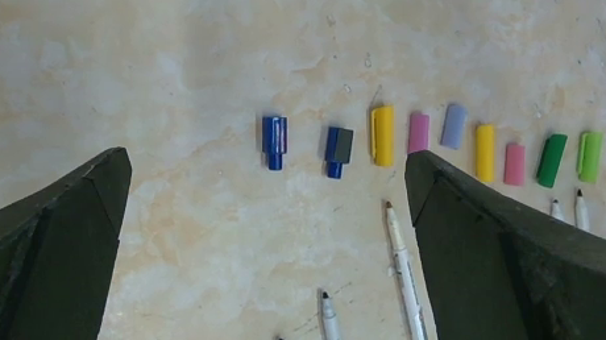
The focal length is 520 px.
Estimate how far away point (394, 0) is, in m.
0.363
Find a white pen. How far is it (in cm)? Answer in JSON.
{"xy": [401, 255], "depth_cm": 34.8}
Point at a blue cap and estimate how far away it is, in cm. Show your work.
Location: (275, 129)
Endpoints: (274, 116), (274, 170)
Apparent size = 170 - 116 = 54 px
Physical size ≈ 3.4 cm
Depth = focal length · physical size / apparent size = 520 · 3.4 / 54 = 32.7 cm
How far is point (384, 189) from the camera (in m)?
0.355
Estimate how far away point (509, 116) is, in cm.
39.2
